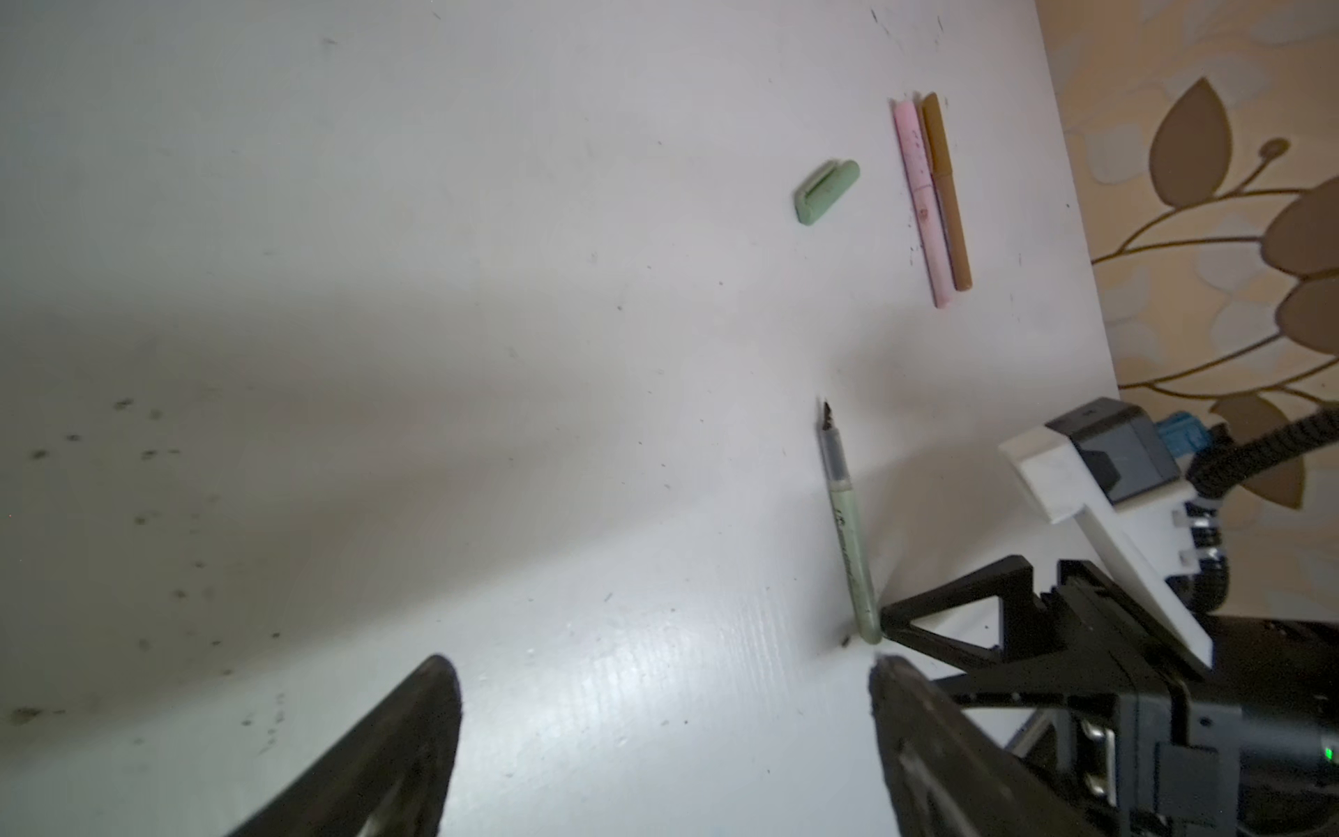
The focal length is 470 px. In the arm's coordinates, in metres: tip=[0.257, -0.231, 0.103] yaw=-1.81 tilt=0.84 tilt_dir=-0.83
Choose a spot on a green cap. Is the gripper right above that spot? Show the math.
Green cap: pixel (824, 193)
Spot straight below the gripper: (530, 612)
Offset right in the picture ≈ 0.152 m
Offset up in the picture ≈ 0.203 m
Picture right, in the arm's axes = (cos(yaw), sin(yaw)) = (cos(-1.81), sin(-1.81)) = (-0.237, -0.972)
Picture up, in the arm's axes = (-sin(yaw), cos(yaw)) = (0.972, -0.237)
Move = offset right × picture right + offset up × picture up = 0.152 × (-0.237, -0.972) + 0.203 × (0.972, -0.237) = (0.161, -0.196) m
Target = tip + move = (0.257, -0.231) + (0.161, -0.196) = (0.418, -0.427) m
Length of the move = √(0.161² + (-0.196)²) = 0.254 m
Lined up (within 0.02 m)? 0.254 ≥ 0.02, so no
